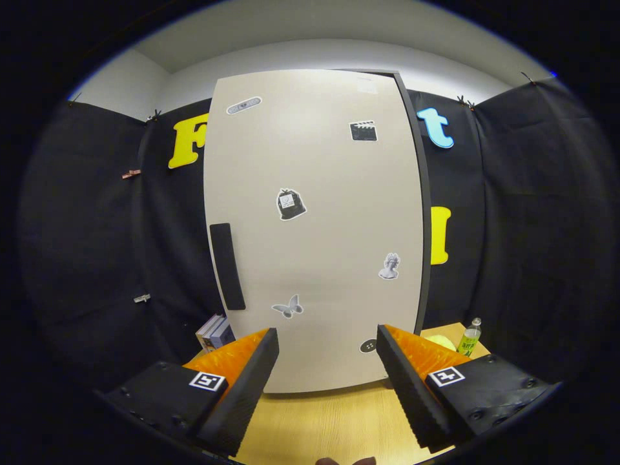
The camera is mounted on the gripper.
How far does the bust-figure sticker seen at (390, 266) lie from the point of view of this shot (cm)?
The camera is 30.4 cm from the bust-figure sticker seen at (390, 266).

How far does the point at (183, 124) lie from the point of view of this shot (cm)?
The camera is 74.3 cm from the point at (183, 124).

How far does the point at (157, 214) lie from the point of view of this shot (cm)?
The camera is 78.4 cm from the point at (157, 214).

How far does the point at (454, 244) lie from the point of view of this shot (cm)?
The camera is 80.6 cm from the point at (454, 244).

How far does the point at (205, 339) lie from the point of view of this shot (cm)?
The camera is 45.5 cm from the point at (205, 339).

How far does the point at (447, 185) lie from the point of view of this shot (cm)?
The camera is 77.0 cm from the point at (447, 185).

